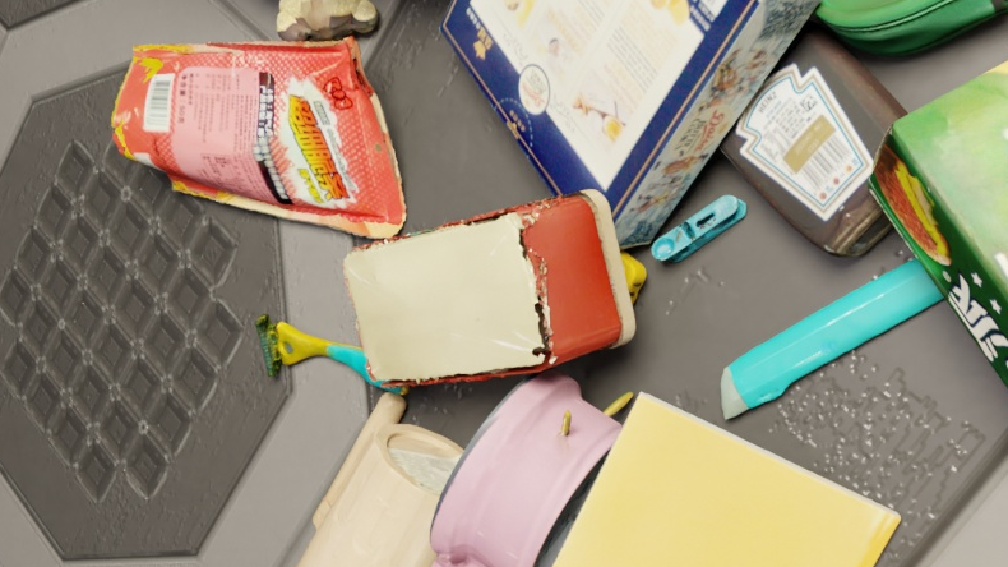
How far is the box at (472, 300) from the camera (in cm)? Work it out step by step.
Edge pixels: (357, 332), (623, 266)
Actual size parallel to the image plane ≈ 14.9 cm
Size in pixels = √((623 - 357)² + (332 - 266)²) = 274 px
Focal length ≈ 1170 px
Depth = focal length · actual size / size in pixels = 1170 · 14.9 / 274 = 63.6 cm
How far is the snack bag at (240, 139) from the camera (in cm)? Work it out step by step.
Edge pixels: (112, 139), (390, 139)
Actual size parallel to the image plane ≈ 18.2 cm
Size in pixels = 390 - 112 = 278 px
Depth = focal length · actual size / size in pixels = 1170 · 18.2 / 278 = 76.6 cm
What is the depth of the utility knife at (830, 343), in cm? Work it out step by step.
Edge pixels: (720, 401), (930, 276)
Actual size parallel to the image plane ≈ 12.3 cm
Size in pixels = √((930 - 720)² + (401 - 276)²) = 244 px
Depth = focal length · actual size / size in pixels = 1170 · 12.3 / 244 = 59.0 cm
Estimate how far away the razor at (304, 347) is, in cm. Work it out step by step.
Edge pixels: (259, 341), (406, 392)
Actual size parallel to the image plane ≈ 10.0 cm
Size in pixels = √((406 - 259)² + (392 - 341)²) = 156 px
Depth = focal length · actual size / size in pixels = 1170 · 10.0 / 156 = 75.0 cm
